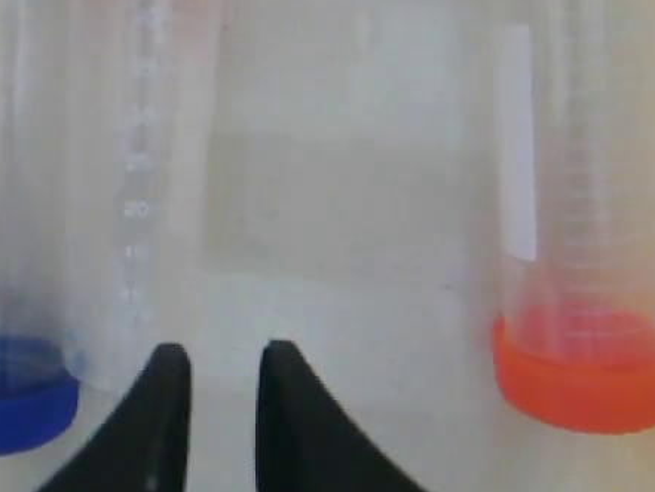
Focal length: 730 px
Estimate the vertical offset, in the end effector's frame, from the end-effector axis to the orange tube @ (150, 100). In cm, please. Up 3.6 centimeters
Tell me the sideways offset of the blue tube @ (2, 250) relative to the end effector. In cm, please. Left 5.3 centimeters
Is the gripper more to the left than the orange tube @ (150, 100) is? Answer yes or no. No
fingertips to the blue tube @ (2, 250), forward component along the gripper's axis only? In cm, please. 5.8 centimeters
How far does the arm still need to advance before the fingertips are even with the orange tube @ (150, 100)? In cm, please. 6.1 centimeters
